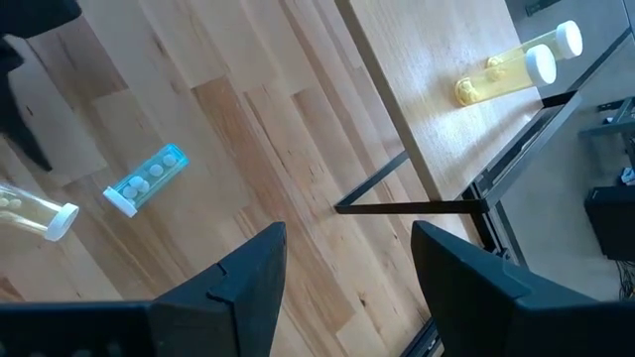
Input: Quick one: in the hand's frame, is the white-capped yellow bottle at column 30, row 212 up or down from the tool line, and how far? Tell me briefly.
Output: You'd move 4.5 centimeters down.
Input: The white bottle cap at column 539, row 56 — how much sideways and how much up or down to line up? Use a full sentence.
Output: The alignment correction needed for the white bottle cap at column 539, row 56 in the gripper's own frame is 12.8 centimeters to the right and 5.8 centimeters up.
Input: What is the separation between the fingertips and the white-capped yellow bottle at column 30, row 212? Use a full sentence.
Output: The Euclidean distance from the gripper fingertips to the white-capped yellow bottle at column 30, row 212 is 24.6 centimeters.
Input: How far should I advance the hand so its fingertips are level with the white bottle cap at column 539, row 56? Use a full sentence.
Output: The remaining forward travel before the fingers are even with the white bottle cap at column 539, row 56 is 12.6 centimeters.
